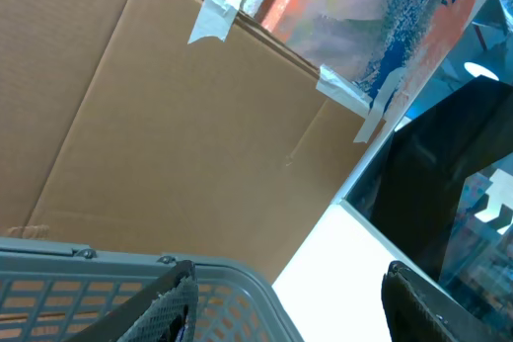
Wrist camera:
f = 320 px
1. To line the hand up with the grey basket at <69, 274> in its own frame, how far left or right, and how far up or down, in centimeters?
Shift 23.8 cm to the left and 18.6 cm down.
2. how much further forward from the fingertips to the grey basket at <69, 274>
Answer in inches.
Looks like 7.4 in.
